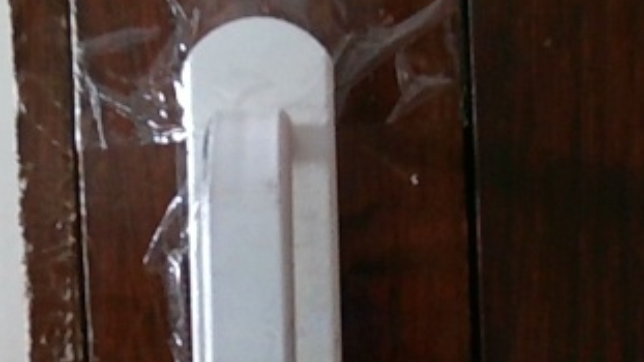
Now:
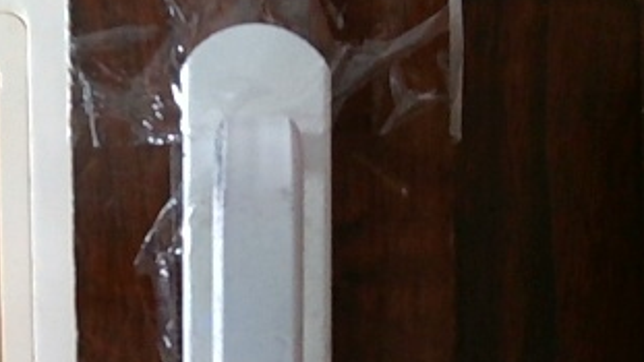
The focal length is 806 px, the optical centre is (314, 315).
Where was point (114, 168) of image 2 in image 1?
moved
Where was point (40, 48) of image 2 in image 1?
out of view
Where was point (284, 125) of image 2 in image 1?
moved
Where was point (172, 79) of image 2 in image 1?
moved
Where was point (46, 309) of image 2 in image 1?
out of view
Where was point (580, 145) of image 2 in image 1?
out of view
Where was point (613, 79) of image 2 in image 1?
out of view
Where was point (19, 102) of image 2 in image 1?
out of view
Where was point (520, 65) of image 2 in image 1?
out of view
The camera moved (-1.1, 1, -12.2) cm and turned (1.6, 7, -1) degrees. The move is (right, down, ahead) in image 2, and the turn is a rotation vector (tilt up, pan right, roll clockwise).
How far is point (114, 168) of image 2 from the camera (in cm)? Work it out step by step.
Same point in image 1: it moved, so can't triangulate
Estimated depth ≈ 17.0 cm
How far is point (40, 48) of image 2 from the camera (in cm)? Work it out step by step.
Same point in image 1: out of view, so can't triangulate
Estimated depth ≈ 29.4 cm
